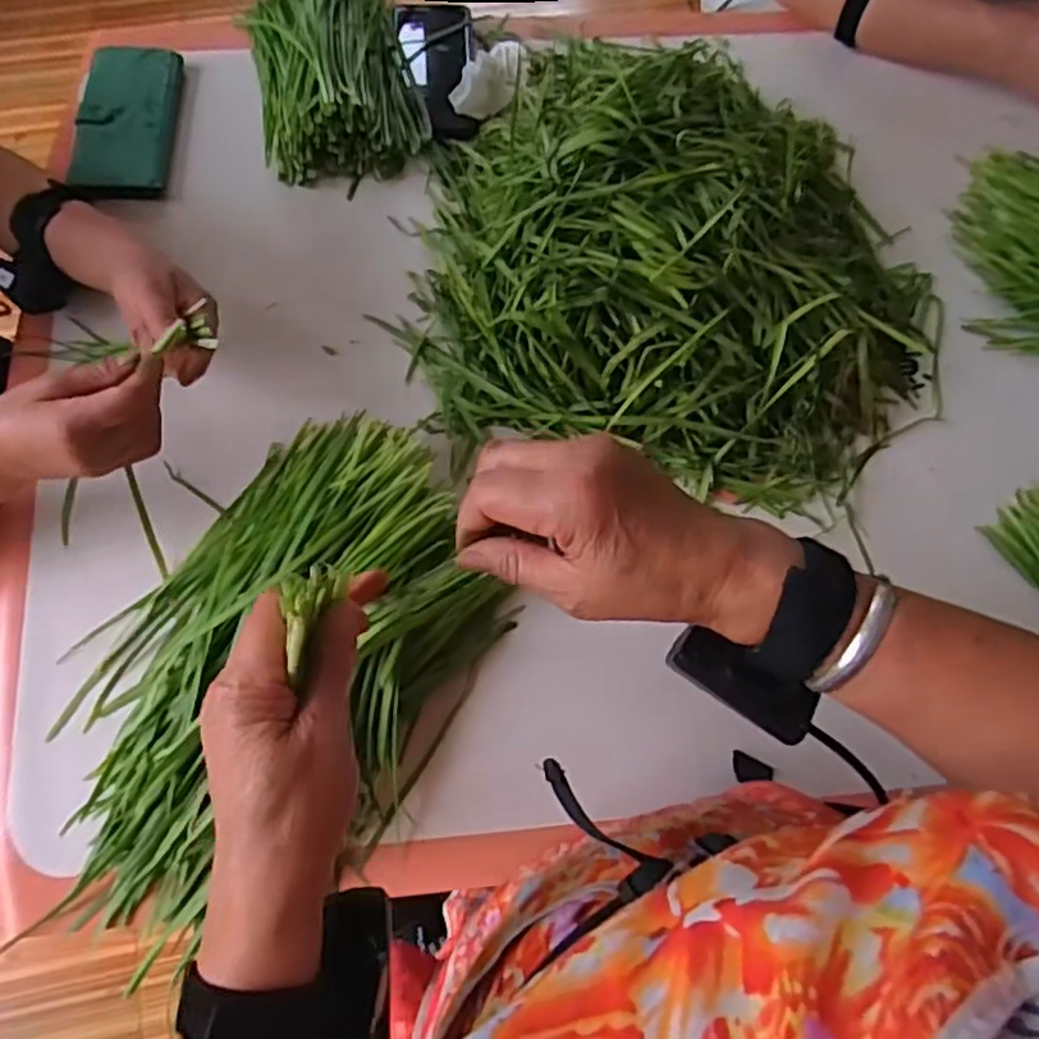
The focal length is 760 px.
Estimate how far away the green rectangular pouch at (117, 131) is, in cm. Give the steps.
Edge pixels: (138, 46), (114, 198)
True size ≈ 14.0 cm
Size in pixels = √((138 − 114)² + (198 − 46)²) = 154 px
Depth = focal length × true size / size in pixels = 760 × 14.0 / 154 = 69.1 cm
